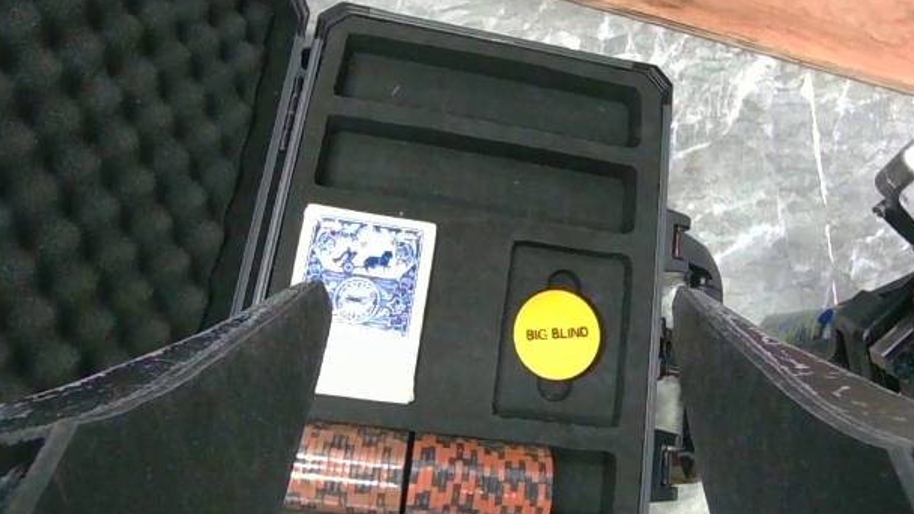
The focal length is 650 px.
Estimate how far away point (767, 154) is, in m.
0.452
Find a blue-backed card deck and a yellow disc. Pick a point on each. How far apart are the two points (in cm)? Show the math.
Blue-backed card deck: pixel (364, 253), depth: about 32.3 cm
Yellow disc: pixel (555, 325), depth: about 35.2 cm
Gap in the image plane: about 10.4 cm
Depth gap = 35.2 - 32.3 = 2.9 cm
Distance = sqrt(gap in the image plane^2 + depth gap^2) = sqrt(10.4^2 + 2.9^2) = 10.8 cm
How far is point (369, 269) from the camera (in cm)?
32.1
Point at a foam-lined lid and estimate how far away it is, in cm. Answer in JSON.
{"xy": [98, 27], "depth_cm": 28.5}
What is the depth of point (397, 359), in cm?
31.3
